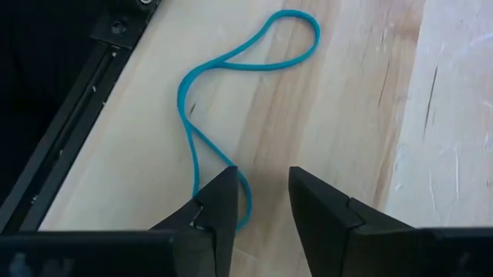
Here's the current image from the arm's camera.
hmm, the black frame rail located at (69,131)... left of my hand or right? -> Confirmed: left.
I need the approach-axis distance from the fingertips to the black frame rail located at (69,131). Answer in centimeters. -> Estimated 1.7 cm.
